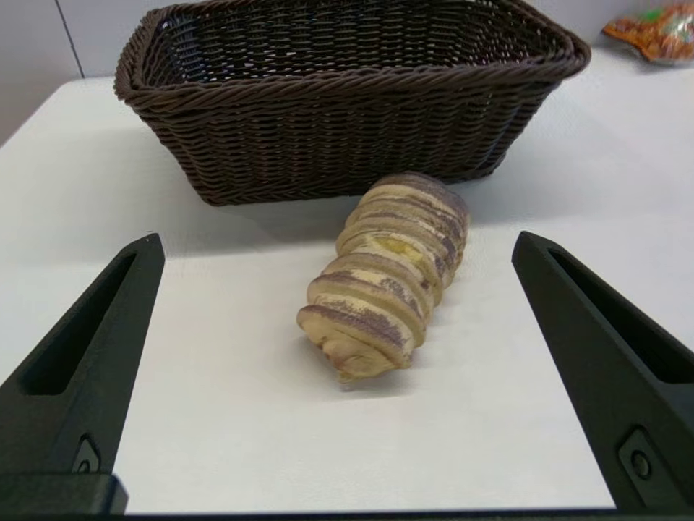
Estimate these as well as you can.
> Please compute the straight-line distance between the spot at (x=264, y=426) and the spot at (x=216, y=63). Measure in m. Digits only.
0.345
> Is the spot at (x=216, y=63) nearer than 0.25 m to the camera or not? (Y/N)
N
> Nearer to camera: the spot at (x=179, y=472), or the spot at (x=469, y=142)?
spot at (x=179, y=472)
